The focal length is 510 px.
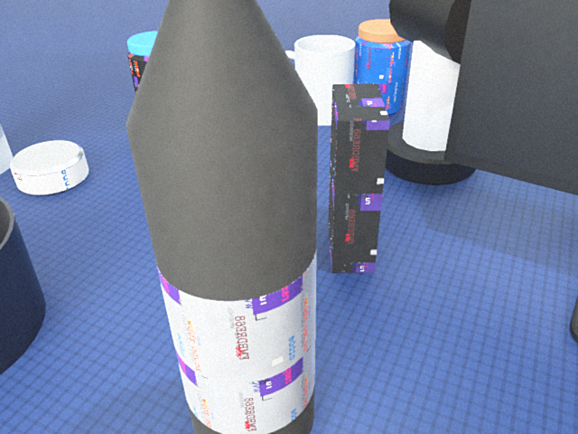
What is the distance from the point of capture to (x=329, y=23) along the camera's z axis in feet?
3.958

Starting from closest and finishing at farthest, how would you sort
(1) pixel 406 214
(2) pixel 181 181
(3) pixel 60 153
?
(2) pixel 181 181, (1) pixel 406 214, (3) pixel 60 153

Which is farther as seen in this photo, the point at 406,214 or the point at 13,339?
the point at 406,214

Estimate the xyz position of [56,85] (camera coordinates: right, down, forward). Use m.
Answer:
(-0.416, -0.235, 0.917)

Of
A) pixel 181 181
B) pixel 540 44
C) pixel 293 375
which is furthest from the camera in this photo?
pixel 540 44

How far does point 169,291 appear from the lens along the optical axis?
10.35 inches

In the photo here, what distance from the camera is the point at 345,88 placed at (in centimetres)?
45.5

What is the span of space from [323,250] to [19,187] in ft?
1.245

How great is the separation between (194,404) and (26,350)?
0.191 metres

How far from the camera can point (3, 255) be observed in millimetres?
384

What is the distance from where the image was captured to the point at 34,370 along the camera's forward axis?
0.407m

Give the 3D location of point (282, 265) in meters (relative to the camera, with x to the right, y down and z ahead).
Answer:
(-0.003, 0.023, 0.245)

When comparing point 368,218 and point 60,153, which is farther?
point 60,153

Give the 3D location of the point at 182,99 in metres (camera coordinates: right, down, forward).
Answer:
(-0.042, -0.046, 0.201)

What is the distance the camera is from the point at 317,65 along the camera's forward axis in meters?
0.709

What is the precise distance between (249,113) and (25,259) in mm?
309

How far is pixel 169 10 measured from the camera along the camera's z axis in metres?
0.202

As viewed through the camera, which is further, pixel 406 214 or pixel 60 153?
pixel 60 153

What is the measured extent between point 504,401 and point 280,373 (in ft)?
0.623

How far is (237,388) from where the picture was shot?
11.25 inches

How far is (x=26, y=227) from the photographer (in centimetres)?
56.5

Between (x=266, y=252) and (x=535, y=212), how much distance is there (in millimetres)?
438
